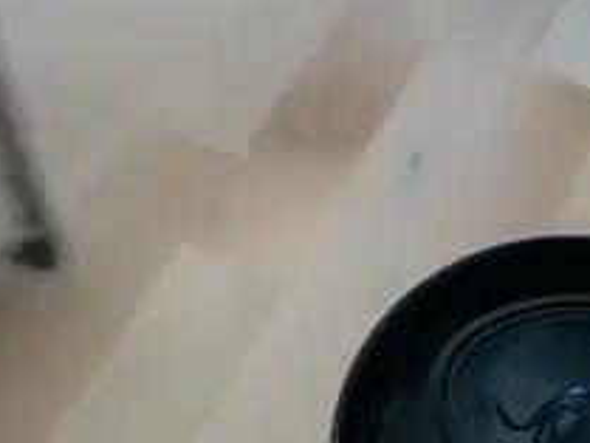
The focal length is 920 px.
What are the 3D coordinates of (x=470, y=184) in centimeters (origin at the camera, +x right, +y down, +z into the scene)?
(8.1, -1.7, 42.0)

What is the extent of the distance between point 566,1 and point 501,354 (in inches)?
17.29

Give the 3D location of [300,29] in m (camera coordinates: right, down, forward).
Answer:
(0.005, -0.093, 0.471)

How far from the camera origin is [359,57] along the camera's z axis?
1.514ft

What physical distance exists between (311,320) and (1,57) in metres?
0.193

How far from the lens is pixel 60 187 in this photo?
0.414m

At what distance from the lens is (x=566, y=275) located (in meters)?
0.094

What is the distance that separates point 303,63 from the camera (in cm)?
45.8

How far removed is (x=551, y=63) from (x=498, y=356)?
402 mm

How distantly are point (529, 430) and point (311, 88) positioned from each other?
0.375m

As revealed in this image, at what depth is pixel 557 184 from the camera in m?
0.421

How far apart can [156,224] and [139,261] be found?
1.9 cm

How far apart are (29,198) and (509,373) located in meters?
0.293

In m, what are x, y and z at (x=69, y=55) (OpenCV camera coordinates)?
(-0.100, -0.075, 0.456)

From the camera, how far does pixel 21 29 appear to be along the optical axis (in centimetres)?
46.4

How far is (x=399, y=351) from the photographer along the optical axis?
0.298 ft

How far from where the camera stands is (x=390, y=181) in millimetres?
419

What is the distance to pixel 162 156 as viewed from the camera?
0.425 m
